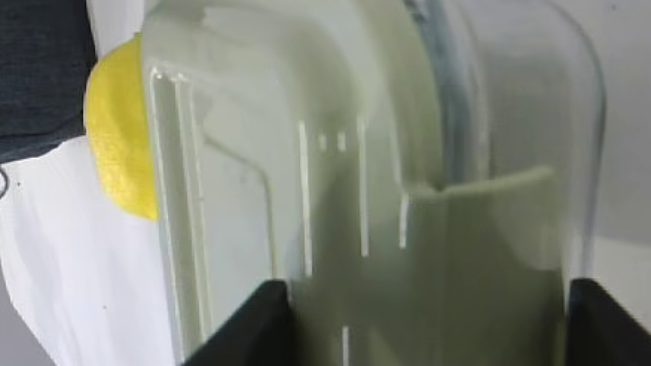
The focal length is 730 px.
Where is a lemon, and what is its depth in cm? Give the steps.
Position in the image: (119, 139)
Edges: (110, 52), (126, 212)
Apparent size = sqrt((126 - 110)^2 + (212 - 52)^2) = 161 px
Physical size ≈ 5.8 cm
Depth = focal length * physical size / apparent size = 730 * 5.8 / 161 = 26.3 cm
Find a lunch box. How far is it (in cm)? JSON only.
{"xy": [369, 145], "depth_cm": 9.7}
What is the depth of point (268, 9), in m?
0.113
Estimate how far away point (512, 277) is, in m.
0.100
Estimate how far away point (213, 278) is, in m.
0.155
